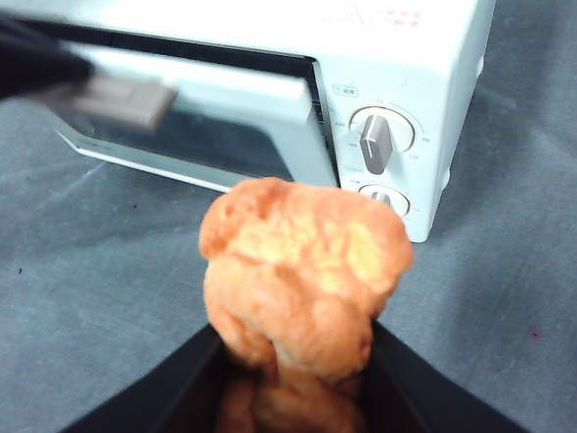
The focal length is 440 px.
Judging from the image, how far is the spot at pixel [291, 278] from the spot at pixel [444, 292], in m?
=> Approximately 0.290 meters.
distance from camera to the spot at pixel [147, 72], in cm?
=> It's 25.2 centimeters away.
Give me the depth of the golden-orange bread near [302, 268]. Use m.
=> 0.094 meters from the camera.
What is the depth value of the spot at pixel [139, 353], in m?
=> It's 0.374 meters away.
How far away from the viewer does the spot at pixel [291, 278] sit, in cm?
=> Looks like 9.1 centimeters.
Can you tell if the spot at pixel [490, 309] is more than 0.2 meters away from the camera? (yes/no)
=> Yes.
